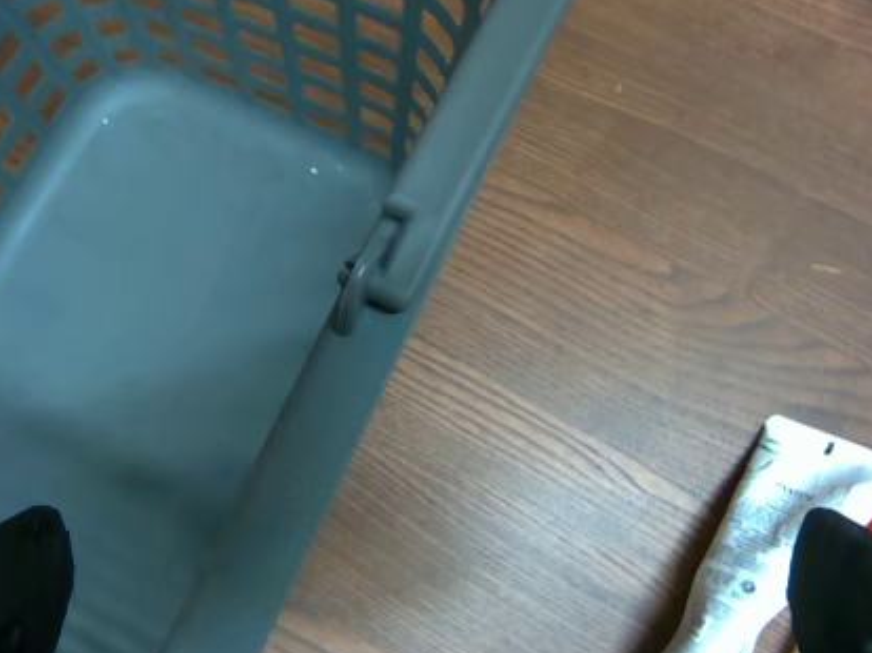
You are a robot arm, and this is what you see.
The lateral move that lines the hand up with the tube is 20.7 centimetres right.
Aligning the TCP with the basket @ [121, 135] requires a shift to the left.
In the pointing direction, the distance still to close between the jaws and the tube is 21.7 centimetres.
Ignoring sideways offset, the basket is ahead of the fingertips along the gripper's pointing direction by 35.3 centimetres.
